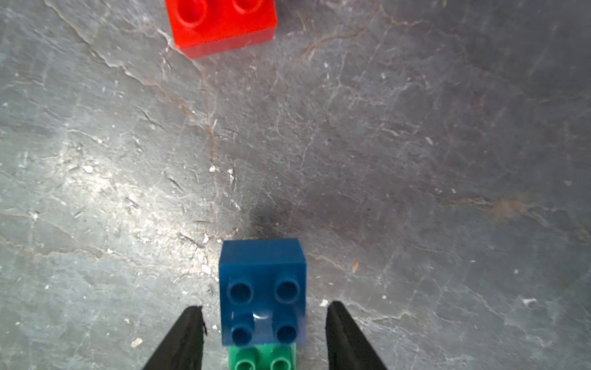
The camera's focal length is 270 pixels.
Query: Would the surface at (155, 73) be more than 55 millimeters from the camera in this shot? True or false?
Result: true
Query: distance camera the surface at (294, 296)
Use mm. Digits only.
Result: 97
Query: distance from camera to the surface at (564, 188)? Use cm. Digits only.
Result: 15.5
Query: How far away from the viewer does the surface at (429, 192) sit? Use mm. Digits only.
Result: 144
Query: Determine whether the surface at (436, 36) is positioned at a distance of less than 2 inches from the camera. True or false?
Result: false
